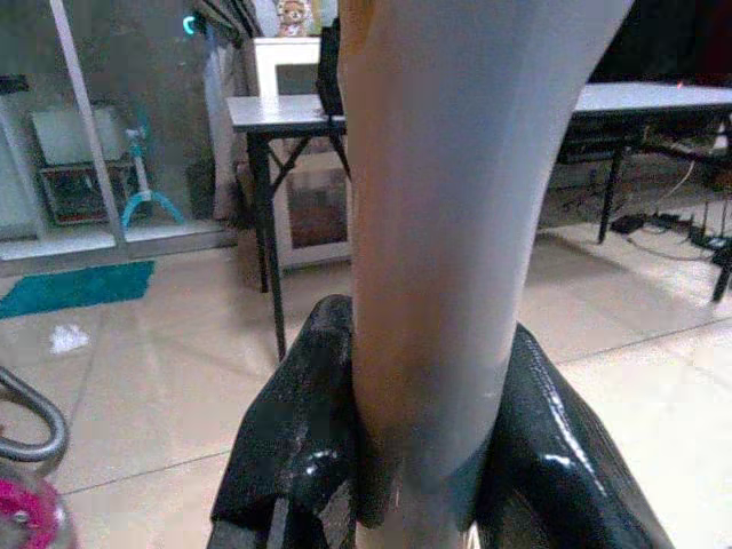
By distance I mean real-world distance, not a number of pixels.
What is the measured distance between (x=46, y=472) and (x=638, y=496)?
3.931 feet

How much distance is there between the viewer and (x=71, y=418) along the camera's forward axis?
108.3 centimetres

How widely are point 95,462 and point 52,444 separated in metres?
0.09

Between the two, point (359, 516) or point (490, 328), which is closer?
point (490, 328)

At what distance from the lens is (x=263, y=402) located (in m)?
0.06

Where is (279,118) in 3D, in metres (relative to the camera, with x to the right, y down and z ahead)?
(-0.189, -0.328, 0.962)

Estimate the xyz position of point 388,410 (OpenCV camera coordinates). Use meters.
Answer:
(0.002, 0.016, 0.058)

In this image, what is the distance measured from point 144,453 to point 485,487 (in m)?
1.11

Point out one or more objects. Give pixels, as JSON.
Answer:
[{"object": "pale broom handle", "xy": [458, 206]}]

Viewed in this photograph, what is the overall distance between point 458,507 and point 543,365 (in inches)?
0.92

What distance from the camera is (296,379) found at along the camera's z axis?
6.2cm

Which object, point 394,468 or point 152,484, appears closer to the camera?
point 394,468

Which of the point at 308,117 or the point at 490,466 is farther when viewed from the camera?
the point at 308,117

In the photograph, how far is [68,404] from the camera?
3.676ft

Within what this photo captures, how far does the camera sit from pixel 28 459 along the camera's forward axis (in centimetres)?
88.5

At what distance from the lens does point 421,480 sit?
0.201 ft

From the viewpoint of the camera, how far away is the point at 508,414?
0.06m

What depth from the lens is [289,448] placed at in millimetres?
54
